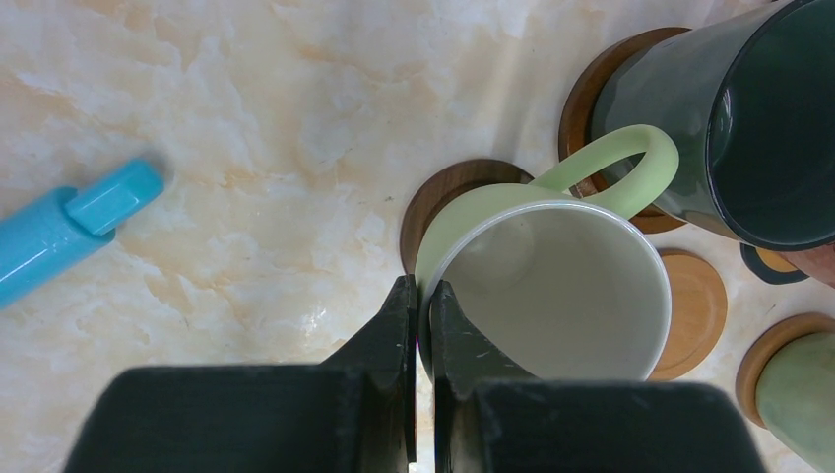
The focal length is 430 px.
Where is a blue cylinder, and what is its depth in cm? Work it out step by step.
Position in the image: (44, 241)
Edge pixels: (21, 209), (59, 272)
Apparent size = sqrt((59 - 21)**2 + (272 - 209)**2) = 74 px
Actual size ~ 3.1 cm
Depth = focal length * actual size / apparent size = 430 * 3.1 / 74 = 18.0 cm
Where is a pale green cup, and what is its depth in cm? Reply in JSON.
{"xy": [548, 265], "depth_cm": 20.2}
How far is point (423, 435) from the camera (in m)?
0.09
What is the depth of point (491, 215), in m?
0.13
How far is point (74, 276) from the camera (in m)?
0.22
